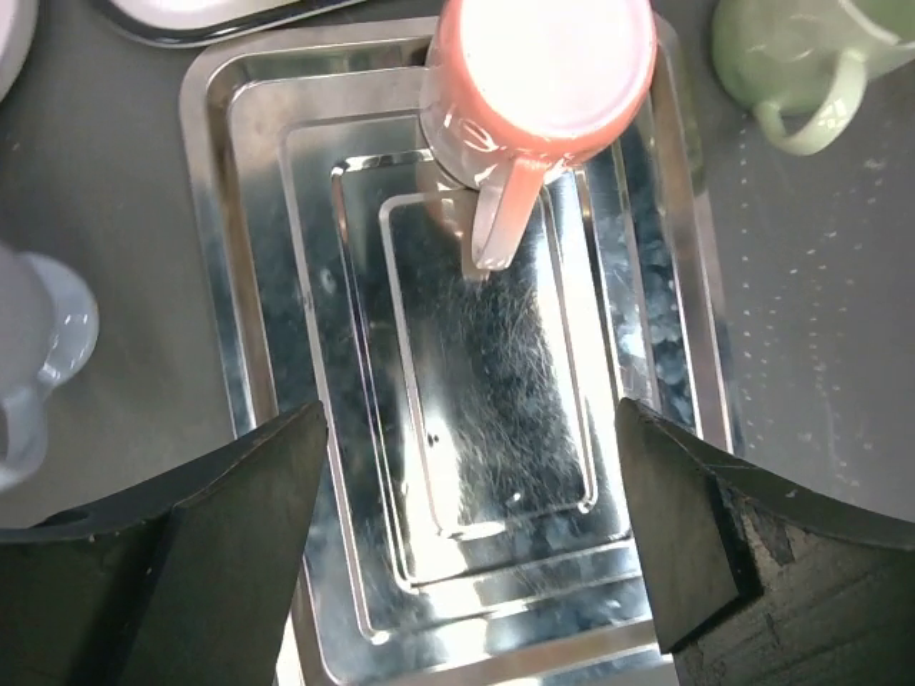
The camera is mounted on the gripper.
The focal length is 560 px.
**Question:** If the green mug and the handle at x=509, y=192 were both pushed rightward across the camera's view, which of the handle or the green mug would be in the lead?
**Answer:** The green mug

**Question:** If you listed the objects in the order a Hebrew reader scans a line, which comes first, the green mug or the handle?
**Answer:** The green mug

